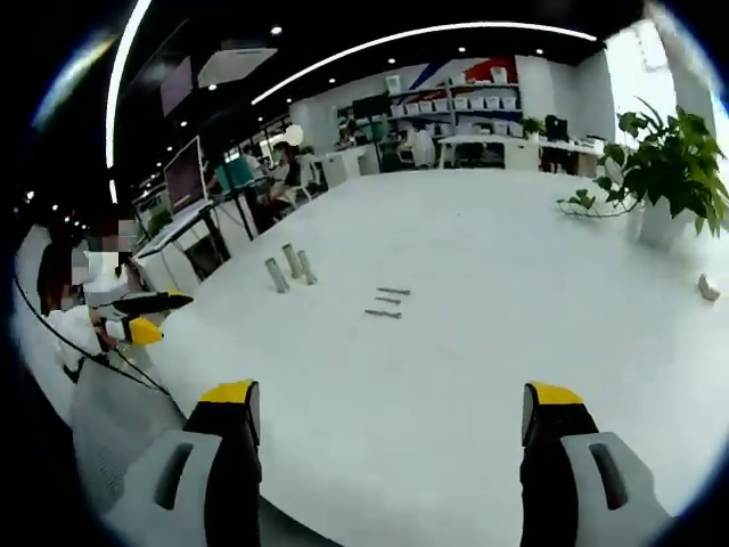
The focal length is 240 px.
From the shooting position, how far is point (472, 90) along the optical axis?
233.6cm

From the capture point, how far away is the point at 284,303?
0.342 m

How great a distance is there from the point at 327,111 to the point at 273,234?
352.1 cm

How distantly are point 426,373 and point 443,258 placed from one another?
194 millimetres

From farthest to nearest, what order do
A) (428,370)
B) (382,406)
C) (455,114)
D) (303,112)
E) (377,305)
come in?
(303,112), (455,114), (377,305), (428,370), (382,406)

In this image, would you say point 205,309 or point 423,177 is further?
point 423,177

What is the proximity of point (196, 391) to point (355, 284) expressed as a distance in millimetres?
286

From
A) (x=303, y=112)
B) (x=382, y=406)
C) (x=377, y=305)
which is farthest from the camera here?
(x=303, y=112)

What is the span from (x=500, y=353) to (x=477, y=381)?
0.132ft

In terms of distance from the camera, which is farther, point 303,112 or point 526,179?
point 303,112

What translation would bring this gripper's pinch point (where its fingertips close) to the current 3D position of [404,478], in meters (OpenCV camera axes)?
(0.016, 0.099, 0.018)

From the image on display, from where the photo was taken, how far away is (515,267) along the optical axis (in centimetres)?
31.3

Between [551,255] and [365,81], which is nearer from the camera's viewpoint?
[551,255]

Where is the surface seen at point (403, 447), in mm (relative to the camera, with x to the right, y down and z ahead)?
(20, 143, 166)

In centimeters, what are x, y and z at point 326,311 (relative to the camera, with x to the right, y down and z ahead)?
(-7.1, 4.5, 31.4)

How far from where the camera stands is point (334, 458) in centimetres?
16.4

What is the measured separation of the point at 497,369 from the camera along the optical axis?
204mm

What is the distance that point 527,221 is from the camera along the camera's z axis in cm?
40.4

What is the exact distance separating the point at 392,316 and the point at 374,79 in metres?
3.804

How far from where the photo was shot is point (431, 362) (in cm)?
22.8

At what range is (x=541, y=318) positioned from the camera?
0.235 metres

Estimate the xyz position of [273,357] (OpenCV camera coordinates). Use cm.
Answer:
(-13.0, 9.7, 26.5)

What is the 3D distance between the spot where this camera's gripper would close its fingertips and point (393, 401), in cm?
9.4

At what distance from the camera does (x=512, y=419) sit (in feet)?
0.528

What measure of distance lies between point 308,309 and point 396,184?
0.512 m

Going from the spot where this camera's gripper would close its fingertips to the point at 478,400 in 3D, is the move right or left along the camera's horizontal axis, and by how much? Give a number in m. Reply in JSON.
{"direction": "right", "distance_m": 0.086}

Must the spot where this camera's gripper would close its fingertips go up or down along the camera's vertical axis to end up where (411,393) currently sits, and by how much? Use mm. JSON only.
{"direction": "down", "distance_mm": 46}
